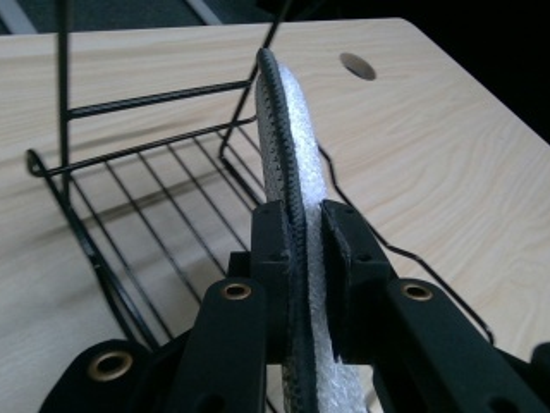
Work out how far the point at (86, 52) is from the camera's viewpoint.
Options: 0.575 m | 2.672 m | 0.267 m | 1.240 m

0.267 m

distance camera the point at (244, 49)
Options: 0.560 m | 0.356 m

0.356 m

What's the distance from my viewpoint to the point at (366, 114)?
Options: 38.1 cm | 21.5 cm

38.1 cm

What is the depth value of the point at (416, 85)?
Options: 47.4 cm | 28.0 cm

47.4 cm

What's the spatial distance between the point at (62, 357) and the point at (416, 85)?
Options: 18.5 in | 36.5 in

18.5 in

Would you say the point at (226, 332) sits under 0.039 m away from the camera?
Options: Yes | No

No

